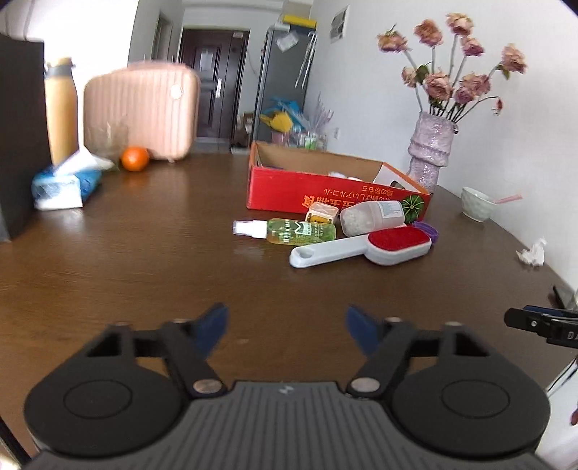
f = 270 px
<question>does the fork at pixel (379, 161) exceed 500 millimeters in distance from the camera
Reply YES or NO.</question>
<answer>I can't answer that: there isn't a fork in the photo.</answer>
<question>Do you have the brown table in sight? Reply YES or NO.</question>
<answer>YES</answer>
<question>point (368, 69) or point (188, 30) nearer to camera</question>
<answer>point (368, 69)</answer>
